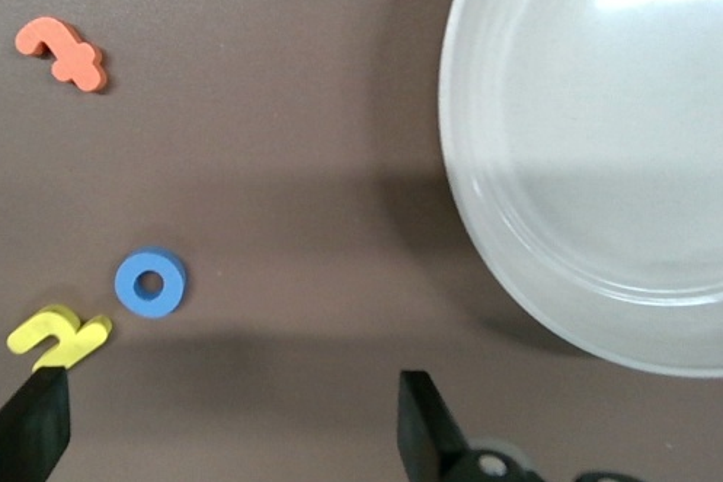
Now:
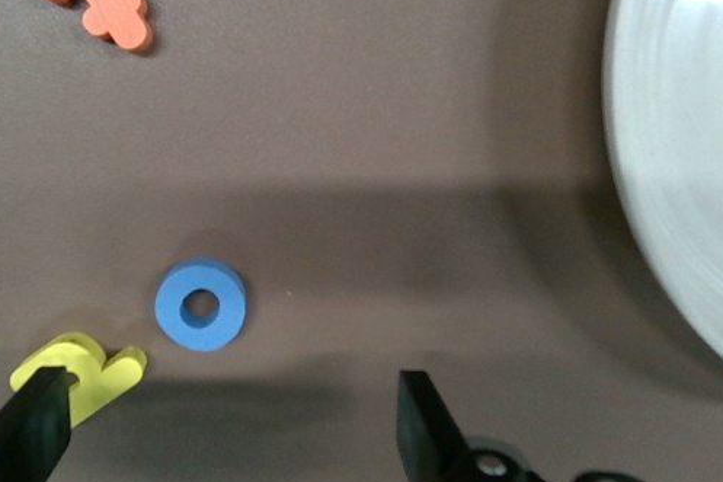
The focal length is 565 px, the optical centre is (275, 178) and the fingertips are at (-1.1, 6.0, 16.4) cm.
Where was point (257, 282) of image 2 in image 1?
[193, 265]
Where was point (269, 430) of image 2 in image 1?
[208, 380]
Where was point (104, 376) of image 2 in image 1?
[78, 337]
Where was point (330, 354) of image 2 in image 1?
[253, 320]
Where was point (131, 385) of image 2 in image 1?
[99, 344]
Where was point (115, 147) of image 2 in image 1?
[82, 163]
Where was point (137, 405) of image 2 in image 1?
[104, 359]
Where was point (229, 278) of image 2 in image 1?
[170, 262]
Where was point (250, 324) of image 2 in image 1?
[189, 296]
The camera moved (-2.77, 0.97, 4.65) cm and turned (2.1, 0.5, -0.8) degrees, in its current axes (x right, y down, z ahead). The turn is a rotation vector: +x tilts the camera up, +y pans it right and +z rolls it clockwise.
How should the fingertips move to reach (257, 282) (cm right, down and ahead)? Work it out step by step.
Same point in image 1: (193, 265)
Lens distortion: small
Corrected for the turn = (193, 265) rotated by (-2.1, -0.5, 0.8) degrees = (186, 285)
Shift in x = 186 − 257 = -71 px
Pixels from centre = 186 − 275 = -89 px
Depth = (focal length × move right − pixels from centre × move ahead) / shift = (565 × (-2.77) − (-89) × 4.65) / (-71) = (-1565.05 − (-413.85)) / (-71) = -1151.2 / (-71) = 16.2 cm
Right of the camera = (x − centre x) × depth / focal length = (257 − 275) × 16.2 / 565 = -0.5 cm
Down from the camera = (y − centre y) × depth / focal length = (282 − 178) × 16.2 / 565 = 3.0 cm
Offset = (right, down, depth) − fingertips = (-0.5, 3.0, 16.2) − (-1.1, 6.0, 16.4) = (0.6, -3.0, -0.2) cm
Between the fingers? no
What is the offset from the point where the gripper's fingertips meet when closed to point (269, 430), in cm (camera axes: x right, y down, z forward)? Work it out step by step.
Same point in image 1: (208, 380)
Lens distortion: small
Corrected for the turn = (208, 380) rotated by (-2.1, -0.5, 0.8) degrees = (199, 403)
Shift in x = 199 − 269 = -70 px
Pixels from centre = 199 − 275 = -76 px
Depth = (focal length × move right − pixels from centre × move ahead) / shift = (565 × (-2.77) − (-76) × 4.65) / (-70) = (-1565.05 − (-353.4)) / (-70) = -1211.65 / (-70) = 17.3 cm
Right of the camera = (x − centre x) × depth / focal length = (269 − 275) × 17.3 / 565 = -0.2 cm
Down from the camera = (y − centre y) × depth / focal length = (430 − 178) × 17.3 / 565 = 7.7 cm
Offset = (right, down, depth) − fingertips = (-0.2, 7.7, 17.3) − (-1.1, 6.0, 16.4) = (0.9, 1.7, 0.9) cm
Between the fingers? no
